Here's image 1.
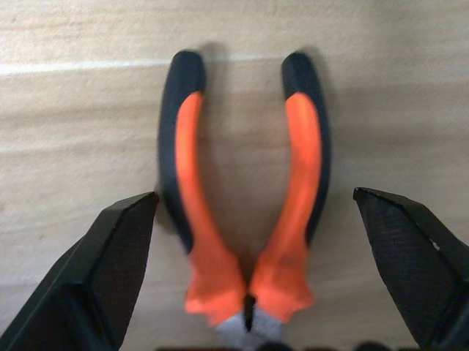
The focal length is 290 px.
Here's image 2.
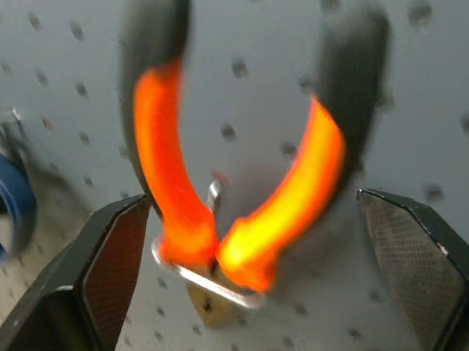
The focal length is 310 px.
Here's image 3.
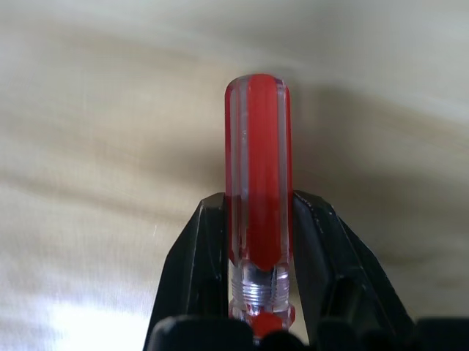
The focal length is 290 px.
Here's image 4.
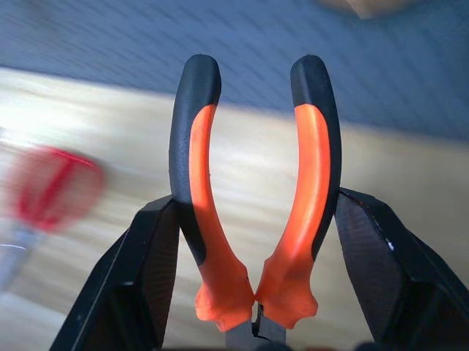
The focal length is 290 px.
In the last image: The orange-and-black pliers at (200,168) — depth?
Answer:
3.5 in
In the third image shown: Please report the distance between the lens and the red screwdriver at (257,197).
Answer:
3.6 in
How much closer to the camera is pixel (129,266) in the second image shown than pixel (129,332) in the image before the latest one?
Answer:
1.2 in
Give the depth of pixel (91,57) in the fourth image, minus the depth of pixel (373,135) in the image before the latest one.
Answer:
7.1 in
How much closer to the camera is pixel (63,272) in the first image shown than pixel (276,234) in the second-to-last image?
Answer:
1.3 in
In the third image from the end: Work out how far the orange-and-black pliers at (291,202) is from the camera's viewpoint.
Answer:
3.0 in
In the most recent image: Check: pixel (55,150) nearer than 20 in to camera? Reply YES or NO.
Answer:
YES
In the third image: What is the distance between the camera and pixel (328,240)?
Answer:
2.8 in
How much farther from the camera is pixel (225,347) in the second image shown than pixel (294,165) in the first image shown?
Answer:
2.7 in
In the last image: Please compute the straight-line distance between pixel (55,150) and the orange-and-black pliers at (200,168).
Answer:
10.9 in
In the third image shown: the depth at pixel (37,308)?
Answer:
4.3 in
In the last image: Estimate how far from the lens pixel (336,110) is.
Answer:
3.7 in
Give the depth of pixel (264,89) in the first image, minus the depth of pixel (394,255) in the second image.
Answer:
0.9 in
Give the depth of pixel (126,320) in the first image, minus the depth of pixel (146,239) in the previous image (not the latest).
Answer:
-1.6 in
